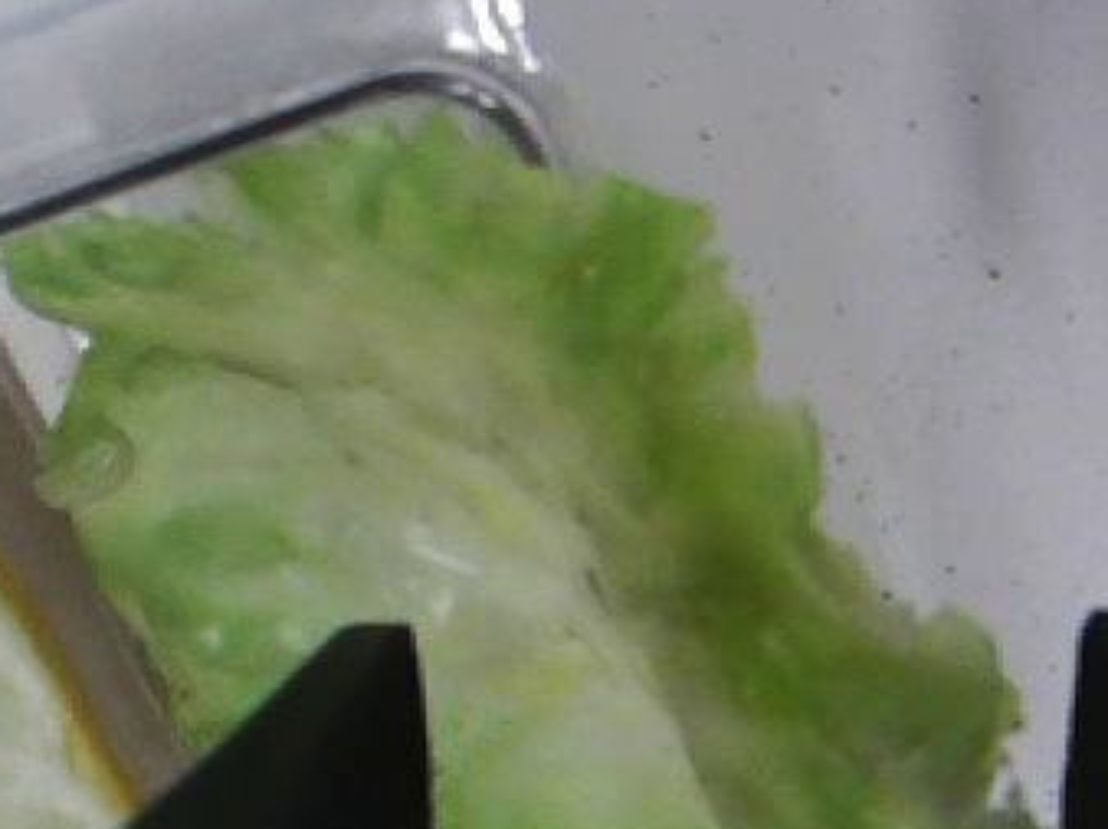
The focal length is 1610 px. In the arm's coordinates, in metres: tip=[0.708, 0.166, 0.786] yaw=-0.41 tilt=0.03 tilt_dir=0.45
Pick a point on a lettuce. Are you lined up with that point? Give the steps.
Lettuce: at (657, 634)
Where the gripper would land: (740, 733)
Offset right in the picture ~ -0.006 m
Offset up in the picture ~ 0.009 m
Picture right, in the arm's axes = (cos(yaw), sin(yaw)) = (cos(-0.41), sin(-0.41)) = (0.917, -0.399)
Picture up, in the arm's axes = (-sin(yaw), cos(yaw)) = (0.399, 0.917)
Move = offset right * picture right + offset up * picture up = -0.006 * (0.917, -0.399) + 0.009 * (0.399, 0.917) = (-0.002, 0.011) m
Target = tip + move = (0.708, 0.166) + (-0.002, 0.011) = (0.706, 0.177) m
Length of the move = sqrt((-0.002)**2 + 0.011**2) = 0.011 m
Lined up (within 0.02 m)? 0.011 < 0.02, so yes
